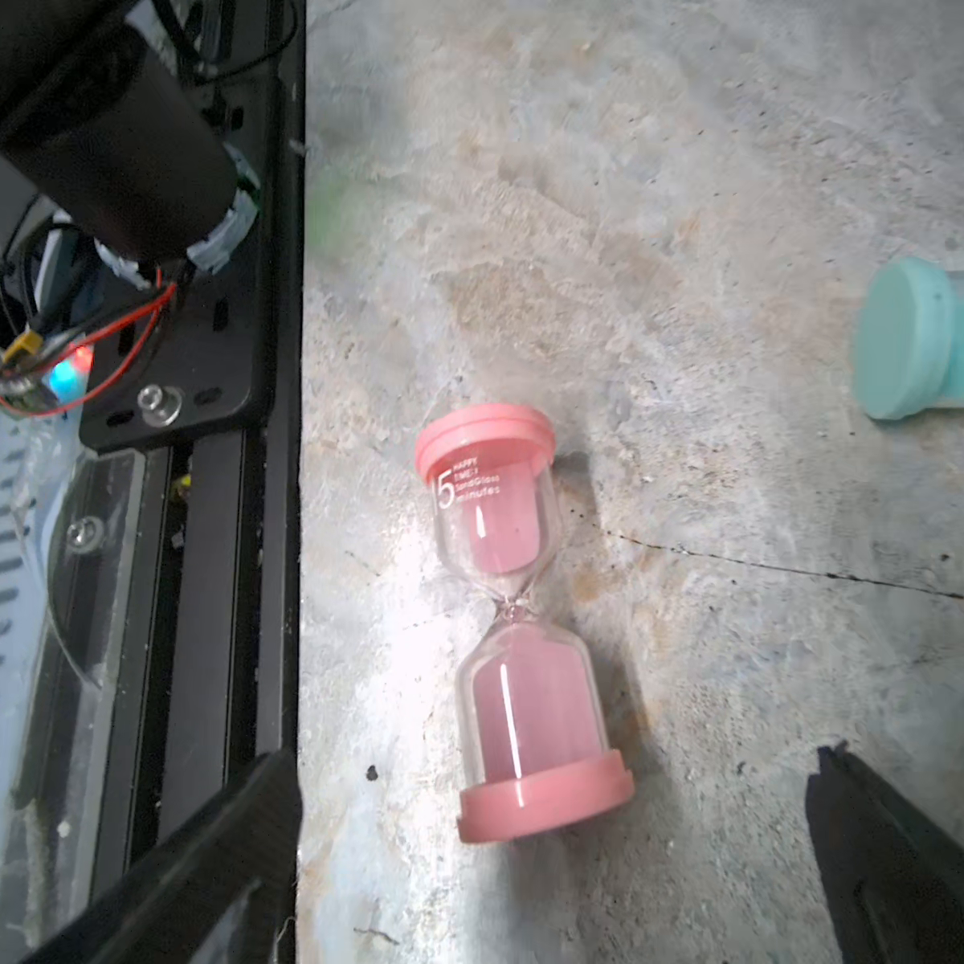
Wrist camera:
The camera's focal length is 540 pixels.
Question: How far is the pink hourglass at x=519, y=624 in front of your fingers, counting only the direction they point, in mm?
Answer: about 52 mm

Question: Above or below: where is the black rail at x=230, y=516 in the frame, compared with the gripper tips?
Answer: above

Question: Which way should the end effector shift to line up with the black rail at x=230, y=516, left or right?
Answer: left

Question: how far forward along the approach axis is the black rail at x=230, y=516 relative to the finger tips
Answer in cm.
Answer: about 10.8 cm

